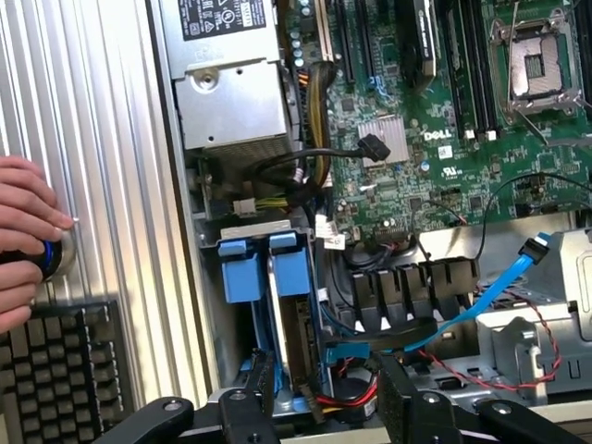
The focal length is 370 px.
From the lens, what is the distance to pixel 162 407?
3.95 inches

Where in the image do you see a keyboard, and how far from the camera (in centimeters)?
[55,371], 36.6 centimeters

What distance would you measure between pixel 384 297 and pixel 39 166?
39.0 centimetres

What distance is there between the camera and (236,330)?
290 mm

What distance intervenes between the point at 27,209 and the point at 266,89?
0.904 feet

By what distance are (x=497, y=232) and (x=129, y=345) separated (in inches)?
16.18

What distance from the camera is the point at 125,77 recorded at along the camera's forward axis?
39.3 centimetres

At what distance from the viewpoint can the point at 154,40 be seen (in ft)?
0.707

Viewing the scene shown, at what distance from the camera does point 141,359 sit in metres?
0.401

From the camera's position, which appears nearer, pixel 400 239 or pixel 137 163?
pixel 400 239

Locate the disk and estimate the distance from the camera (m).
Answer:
(296, 343), 0.237 m

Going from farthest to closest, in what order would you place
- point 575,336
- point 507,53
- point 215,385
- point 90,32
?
point 90,32 > point 507,53 > point 575,336 > point 215,385

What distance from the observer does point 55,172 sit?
15.70 inches

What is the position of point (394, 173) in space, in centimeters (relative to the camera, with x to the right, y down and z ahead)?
(9.9, -5.3, 36.2)

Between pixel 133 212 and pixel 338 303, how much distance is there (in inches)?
9.48

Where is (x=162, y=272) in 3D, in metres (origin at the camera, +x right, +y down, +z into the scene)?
(-0.146, 0.051, 0.398)

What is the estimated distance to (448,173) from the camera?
0.360m

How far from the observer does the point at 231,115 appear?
0.720ft

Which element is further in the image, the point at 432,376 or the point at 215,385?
the point at 432,376
